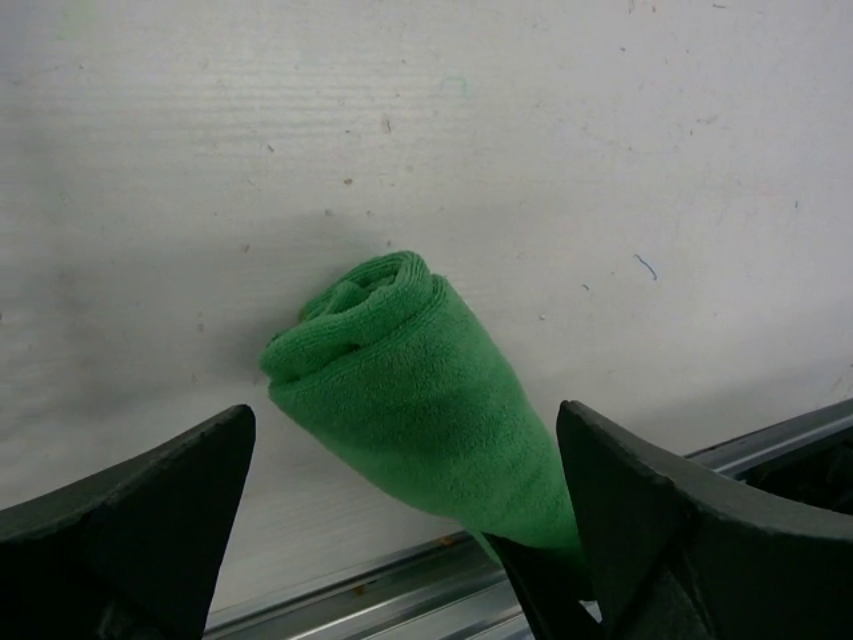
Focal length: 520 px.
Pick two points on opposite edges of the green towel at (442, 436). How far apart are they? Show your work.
Physical size ≈ 6.6 cm
Endpoints: (390, 495), (507, 364)
Apparent size = √((507 - 390)² + (495 - 364)²) = 176 px
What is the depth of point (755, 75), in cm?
30.2
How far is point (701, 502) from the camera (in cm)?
7.8
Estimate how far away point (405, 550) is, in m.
0.272
